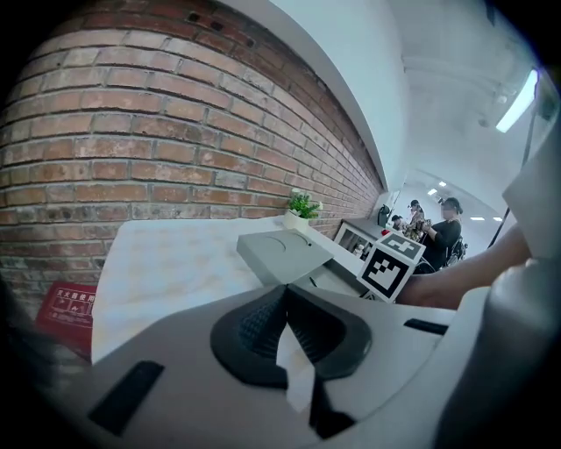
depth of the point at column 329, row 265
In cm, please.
approx. 40.6 cm

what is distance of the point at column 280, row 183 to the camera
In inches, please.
approx. 22.7 in

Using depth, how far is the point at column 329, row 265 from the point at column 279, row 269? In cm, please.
approx. 21.4 cm

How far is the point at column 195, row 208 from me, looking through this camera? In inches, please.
approx. 15.2 in

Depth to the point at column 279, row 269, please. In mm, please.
approx. 269 mm

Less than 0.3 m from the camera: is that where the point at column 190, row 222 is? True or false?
false

